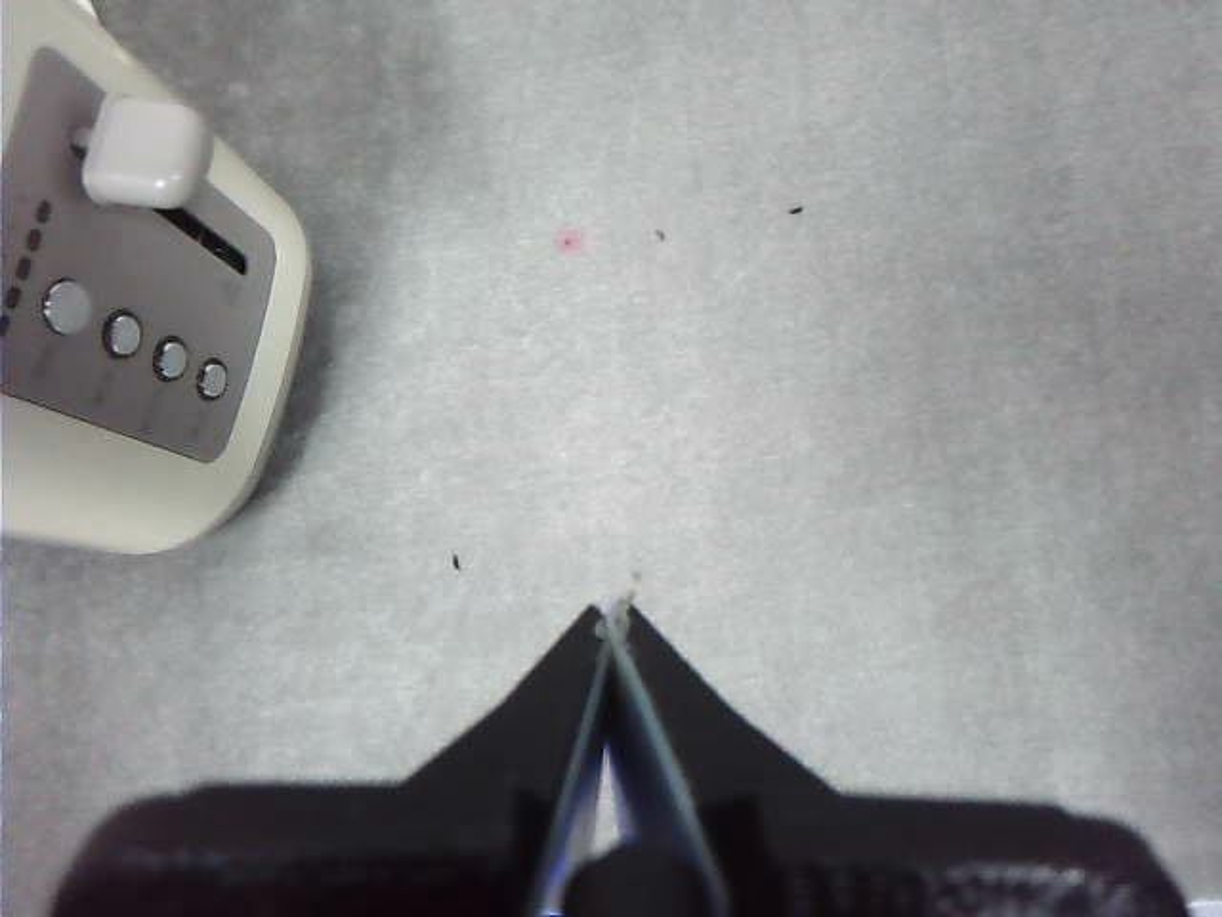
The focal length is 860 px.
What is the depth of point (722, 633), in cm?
30.1
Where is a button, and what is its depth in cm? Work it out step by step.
Pixel: (65, 304)
Edges: (66, 279), (66, 333)
Size in the image = 333 - 279 = 54 px
Real size ≈ 1.4 cm
Depth = focal length * real size / size in the image = 860 * 1.4 / 54 = 22.3 cm
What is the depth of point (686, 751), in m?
0.09
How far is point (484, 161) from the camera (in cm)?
35.5
